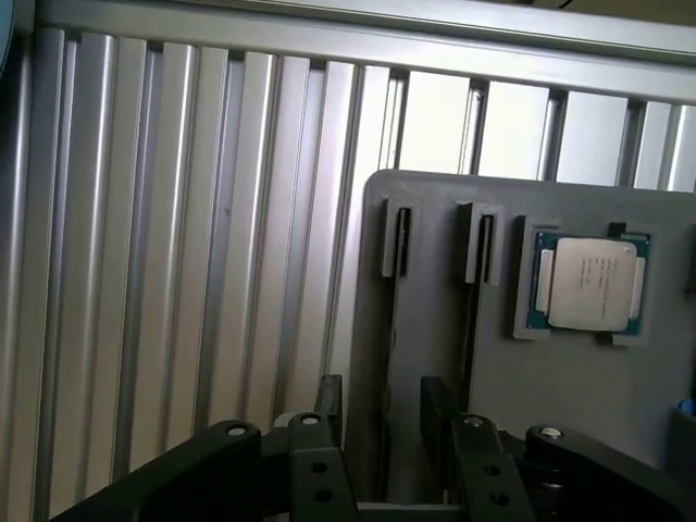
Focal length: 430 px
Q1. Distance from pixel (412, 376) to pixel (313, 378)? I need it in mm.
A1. 50 millimeters

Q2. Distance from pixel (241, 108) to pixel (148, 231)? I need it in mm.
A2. 76 millimeters

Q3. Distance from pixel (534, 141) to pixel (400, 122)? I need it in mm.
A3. 67 millimeters

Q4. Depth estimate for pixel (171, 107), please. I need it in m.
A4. 0.208 meters

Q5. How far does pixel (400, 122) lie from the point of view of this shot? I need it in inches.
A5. 8.3 inches

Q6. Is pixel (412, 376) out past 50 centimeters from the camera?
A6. no

